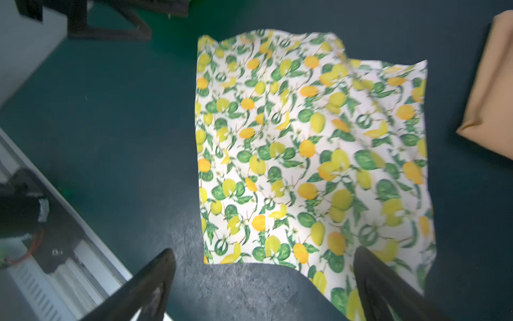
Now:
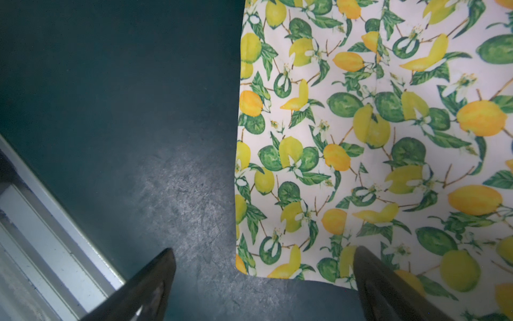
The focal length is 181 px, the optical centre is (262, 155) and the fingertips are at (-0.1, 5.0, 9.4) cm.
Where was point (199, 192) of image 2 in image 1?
[181, 222]
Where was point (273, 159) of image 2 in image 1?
[220, 193]
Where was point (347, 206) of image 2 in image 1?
[264, 212]
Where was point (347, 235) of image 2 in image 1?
[267, 230]
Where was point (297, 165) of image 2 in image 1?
[234, 194]
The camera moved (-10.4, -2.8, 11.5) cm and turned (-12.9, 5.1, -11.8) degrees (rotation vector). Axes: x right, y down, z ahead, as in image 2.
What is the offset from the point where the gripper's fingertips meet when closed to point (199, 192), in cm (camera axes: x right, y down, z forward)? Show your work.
Same point in image 1: (181, 222)
Lens distortion: small
With the camera's turn undone = (181, 222) rotated by (12.9, -5.1, 11.8) degrees = (157, 162)
Shift in x = 157 - 199 = -42 px
Pixels from centre = 157 - 262 = -105 px
Depth = (focal length * move right - pixels from centre * move ahead) / shift = (181 * (-10.4) - (-105) * 11.5) / (-42) = (-1882.4 - (-1207.5)) / (-42) = -674.9 / (-42) = 16.1 cm
Right of the camera ≈ -5.7 cm
Down from the camera ≈ 3.0 cm
From the fingertips = (right, down, depth) - fingertips = (-5.7, 3.0, 16.1) - (-0.1, 5.0, 9.4) = (-5.6, -2.0, 6.7) cm
Between the fingers? no
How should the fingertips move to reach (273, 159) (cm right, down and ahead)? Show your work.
Same point in image 1: (220, 193)
Lens distortion: small
With the camera's turn undone = (220, 193) rotated by (12.9, -5.1, 11.8) degrees = (201, 141)
Shift in x = 201 - 273 = -72 px
Pixels from centre = 201 - 262 = -61 px
Depth = (focal length * move right - pixels from centre * move ahead) / shift = (181 * (-10.4) - (-61) * 11.5) / (-72) = (-1882.4 - (-701.5)) / (-72) = -1180.9 / (-72) = 16.4 cm
Right of the camera = (x - centre x) * depth / focal length = (273 - 262) * 16.4 / 181 = 1.0 cm
Down from the camera = (y - centre y) * depth / focal length = (159 - 155) * 16.4 / 181 = 0.4 cm
From the fingertips = (right, down, depth) - fingertips = (1.0, 0.4, 16.4) - (-0.1, 5.0, 9.4) = (1.1, -4.6, 7.0) cm
Between the fingers? no
